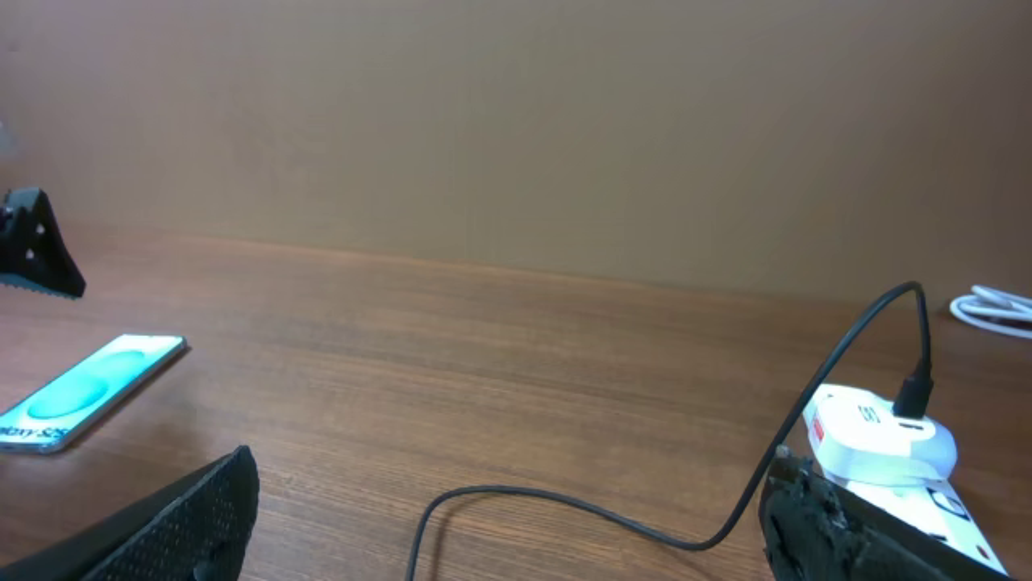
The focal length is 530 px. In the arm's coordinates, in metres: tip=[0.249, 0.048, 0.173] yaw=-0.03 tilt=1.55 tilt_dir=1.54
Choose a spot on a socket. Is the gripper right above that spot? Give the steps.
Socket: at (879, 444)
Going straight down, the gripper lands: below the picture
Offset right in the picture ≈ 0.209 m
Offset up in the picture ≈ 0.157 m
Picture right, in the arm's axes = (cos(yaw), sin(yaw)) = (cos(-0.03), sin(-0.03)) = (1.000, -0.030)
Picture up, in the arm's axes = (-sin(yaw), cos(yaw)) = (0.030, 1.000)
Move = offset right * picture right + offset up * picture up = 0.209 * (1.000, -0.030) + 0.157 * (0.030, 1.000) = (0.214, 0.151) m
Target = tip + move = (0.249, 0.048) + (0.214, 0.151) = (0.463, 0.199) m
Distance to move = sqrt(0.214^2 + 0.151^2) = 0.262 m
Lined up (within 0.02 m)? 0.262 >= 0.02, so no
